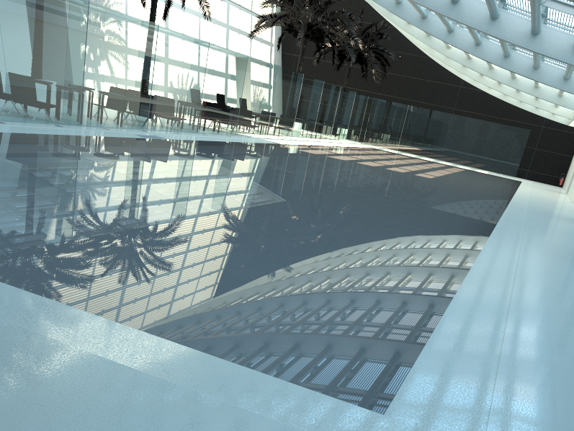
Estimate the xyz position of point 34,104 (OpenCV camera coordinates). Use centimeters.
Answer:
(-532, -228, 1404)

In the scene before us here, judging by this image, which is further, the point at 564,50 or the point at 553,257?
the point at 564,50

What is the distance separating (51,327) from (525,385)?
3.15 metres

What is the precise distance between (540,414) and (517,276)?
4.59 metres

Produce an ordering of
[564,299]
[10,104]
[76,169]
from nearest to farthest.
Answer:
[564,299] < [76,169] < [10,104]

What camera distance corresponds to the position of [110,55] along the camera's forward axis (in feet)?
52.9

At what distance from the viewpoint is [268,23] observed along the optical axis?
100 feet

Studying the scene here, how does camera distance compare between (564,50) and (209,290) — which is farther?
(564,50)

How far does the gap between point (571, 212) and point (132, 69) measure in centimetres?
1402

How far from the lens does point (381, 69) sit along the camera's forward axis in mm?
41028

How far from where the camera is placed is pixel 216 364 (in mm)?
3656

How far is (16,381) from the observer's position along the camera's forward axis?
9.54ft

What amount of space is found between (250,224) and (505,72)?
69.8 ft

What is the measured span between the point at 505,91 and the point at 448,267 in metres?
26.6

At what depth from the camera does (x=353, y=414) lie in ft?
11.0

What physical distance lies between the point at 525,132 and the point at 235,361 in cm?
3643

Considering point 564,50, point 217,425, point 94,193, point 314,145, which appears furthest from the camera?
point 314,145

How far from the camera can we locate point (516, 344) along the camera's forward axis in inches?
203

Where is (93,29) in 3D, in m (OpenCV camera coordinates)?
(-4.37, -4.07, 15.38)

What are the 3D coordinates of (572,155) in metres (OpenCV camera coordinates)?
(16.29, -3.30, 37.48)

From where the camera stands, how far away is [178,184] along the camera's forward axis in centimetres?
1015

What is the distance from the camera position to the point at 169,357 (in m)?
3.61

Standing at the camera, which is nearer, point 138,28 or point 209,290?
point 209,290
